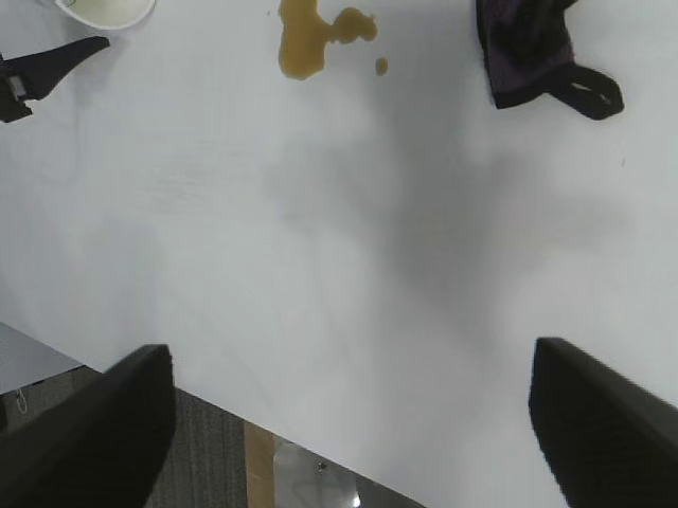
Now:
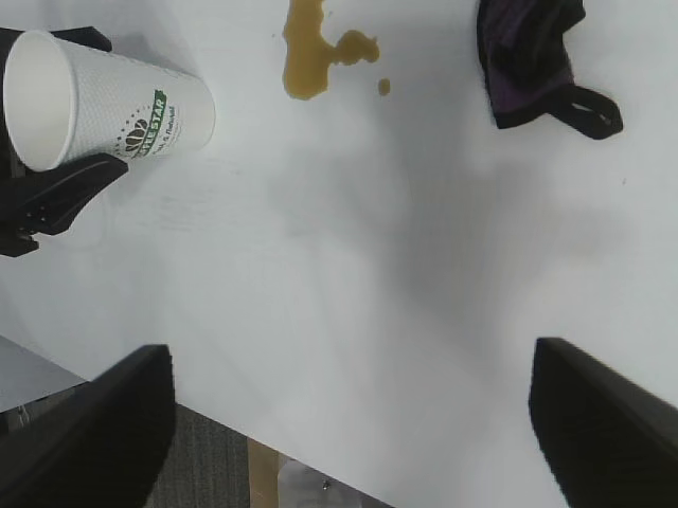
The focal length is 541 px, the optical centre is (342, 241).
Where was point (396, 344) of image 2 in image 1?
[392, 328]
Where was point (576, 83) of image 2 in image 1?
[577, 61]
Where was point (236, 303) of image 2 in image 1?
[231, 286]
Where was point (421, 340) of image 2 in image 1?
[416, 323]
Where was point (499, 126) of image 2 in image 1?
[498, 106]
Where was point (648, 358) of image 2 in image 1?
[645, 341]
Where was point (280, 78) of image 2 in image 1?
[275, 57]
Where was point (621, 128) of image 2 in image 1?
[622, 108]
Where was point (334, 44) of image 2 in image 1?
[331, 22]
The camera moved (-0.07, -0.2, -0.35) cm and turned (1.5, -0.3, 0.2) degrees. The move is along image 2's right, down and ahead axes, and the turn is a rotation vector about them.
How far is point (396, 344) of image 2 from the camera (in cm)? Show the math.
Match in image 1: (392, 328)
Lens distortion: small
With the camera's turn undone = (392, 328) rotated by (-1.5, 0.3, -0.2) degrees = (395, 342)
Shift in y = 342 - 344 = -2 px, too small to triangulate
Depth ≈ 33.7 cm
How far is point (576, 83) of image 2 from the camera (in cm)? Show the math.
Match in image 1: (577, 61)
Lens distortion: small
With the camera's turn undone = (577, 61) rotated by (-1.5, 0.3, -0.2) degrees = (578, 75)
Shift in y = 75 - 83 = -8 px, too small to triangulate
Depth ≈ 26.1 cm
